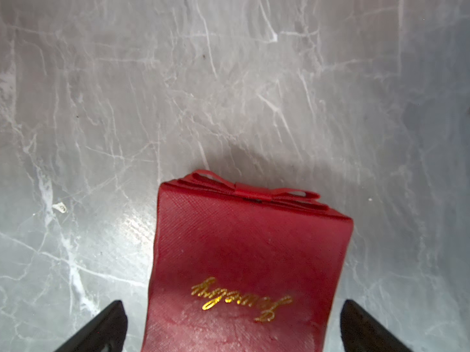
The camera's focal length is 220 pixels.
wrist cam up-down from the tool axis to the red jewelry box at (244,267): Up: 1.6 centimetres.
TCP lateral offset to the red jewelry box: Right: 0.4 centimetres.
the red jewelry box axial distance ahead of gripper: 0.8 centimetres.
